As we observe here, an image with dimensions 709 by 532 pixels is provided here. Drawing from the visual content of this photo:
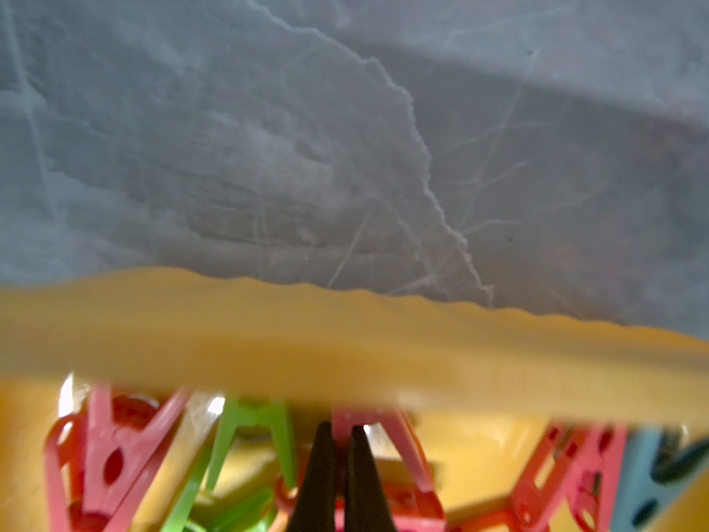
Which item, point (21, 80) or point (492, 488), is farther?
point (492, 488)

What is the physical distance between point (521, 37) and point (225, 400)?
132 millimetres

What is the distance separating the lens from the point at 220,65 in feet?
0.255

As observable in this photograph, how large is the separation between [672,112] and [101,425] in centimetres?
19.2

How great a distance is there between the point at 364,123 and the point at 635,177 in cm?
9.3

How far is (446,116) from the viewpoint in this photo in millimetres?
89

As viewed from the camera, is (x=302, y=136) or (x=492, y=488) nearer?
(x=302, y=136)

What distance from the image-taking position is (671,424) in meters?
0.087

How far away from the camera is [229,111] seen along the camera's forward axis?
8.0cm

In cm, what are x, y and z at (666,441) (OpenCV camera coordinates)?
(10.0, 5.3, 9.8)

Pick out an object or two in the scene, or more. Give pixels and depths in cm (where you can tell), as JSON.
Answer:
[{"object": "yellow wall", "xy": [348, 350]}, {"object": "red clothespin", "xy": [408, 451], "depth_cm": 9.5}]

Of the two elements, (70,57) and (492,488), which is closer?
(70,57)

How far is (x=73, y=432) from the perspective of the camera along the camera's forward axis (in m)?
0.080

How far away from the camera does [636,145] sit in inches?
3.92

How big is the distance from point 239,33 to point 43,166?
61 millimetres

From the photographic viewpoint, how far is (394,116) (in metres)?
0.087

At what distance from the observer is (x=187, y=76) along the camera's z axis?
7.7 centimetres

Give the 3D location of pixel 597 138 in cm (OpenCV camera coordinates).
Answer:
(7.7, -3.8, 9.7)
